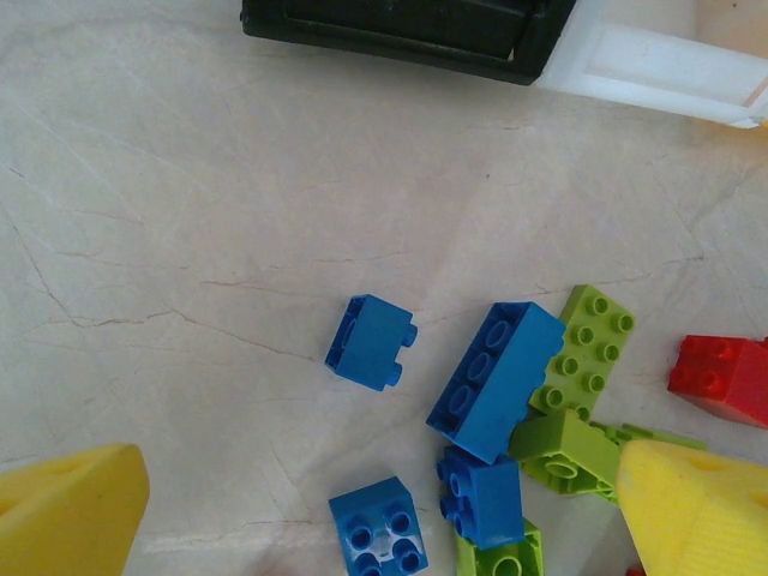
1. If someone said the green brick @ [598, 327] is to the right of the blue lego @ [481, 407] in this photo, would they be wrong?
No.
2. Panning a tight window horizontally from the blue brick @ [375, 329] toward the green brick @ [598, 327]: is that a pan to the right or left?
Right.
